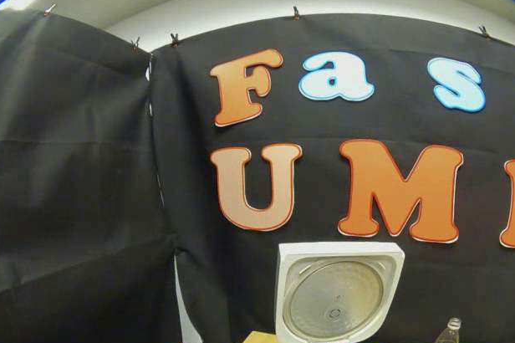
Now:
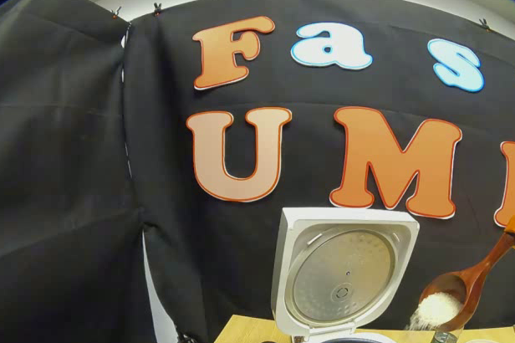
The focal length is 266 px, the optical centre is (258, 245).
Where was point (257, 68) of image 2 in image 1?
[269, 104]
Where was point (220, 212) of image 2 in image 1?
[243, 240]
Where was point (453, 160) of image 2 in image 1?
[455, 185]
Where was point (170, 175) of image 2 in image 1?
[199, 204]
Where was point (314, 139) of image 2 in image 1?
[323, 172]
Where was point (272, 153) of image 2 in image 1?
[286, 187]
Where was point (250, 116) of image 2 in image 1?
[265, 152]
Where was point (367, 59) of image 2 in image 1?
[369, 89]
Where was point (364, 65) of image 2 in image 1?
[367, 96]
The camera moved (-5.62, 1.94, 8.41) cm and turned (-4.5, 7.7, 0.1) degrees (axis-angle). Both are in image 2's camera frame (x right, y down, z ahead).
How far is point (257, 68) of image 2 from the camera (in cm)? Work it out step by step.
Match in image 1: (269, 104)
Lens distortion: too large to triangulate
Estimated depth ≈ 60.9 cm
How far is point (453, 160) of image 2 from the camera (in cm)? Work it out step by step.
Match in image 1: (455, 185)
Lens distortion: too large to triangulate
Estimated depth ≈ 53.3 cm
